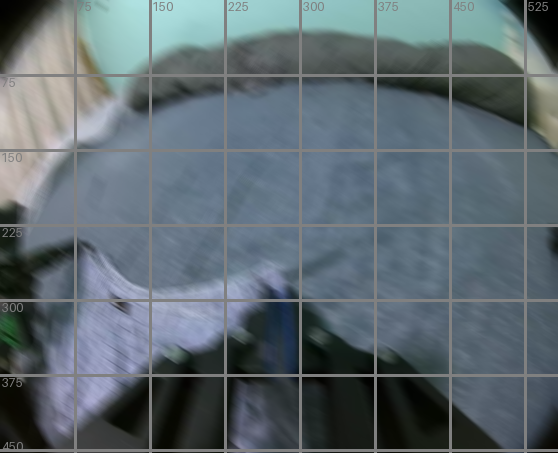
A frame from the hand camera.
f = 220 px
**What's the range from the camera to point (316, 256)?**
Maybe 0.181 metres.

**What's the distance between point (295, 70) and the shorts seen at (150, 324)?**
Approximately 0.693 metres.

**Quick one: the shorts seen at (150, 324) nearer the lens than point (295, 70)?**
yes

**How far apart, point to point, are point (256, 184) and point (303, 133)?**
About 0.138 metres apart.

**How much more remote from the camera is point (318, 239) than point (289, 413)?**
by 0.088 metres

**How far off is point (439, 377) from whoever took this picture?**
The camera is 0.100 metres from point (439, 377).

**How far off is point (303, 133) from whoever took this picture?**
About 0.317 metres from the camera.

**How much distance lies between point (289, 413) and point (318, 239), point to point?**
They're about 0.143 metres apart.

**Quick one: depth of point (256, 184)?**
0.255 metres.

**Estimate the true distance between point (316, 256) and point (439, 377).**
That's roughly 0.146 metres.

